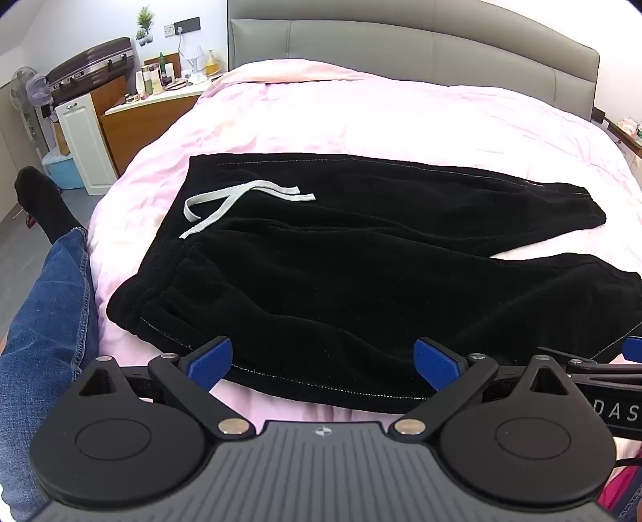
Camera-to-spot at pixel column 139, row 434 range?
Around 4.9 centimeters.
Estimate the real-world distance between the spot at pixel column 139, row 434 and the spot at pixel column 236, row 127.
Around 75.8 centimeters.
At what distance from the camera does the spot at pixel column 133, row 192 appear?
Around 45.6 centimeters.
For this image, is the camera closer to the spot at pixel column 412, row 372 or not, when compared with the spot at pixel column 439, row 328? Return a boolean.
True
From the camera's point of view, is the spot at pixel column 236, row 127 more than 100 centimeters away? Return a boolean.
False
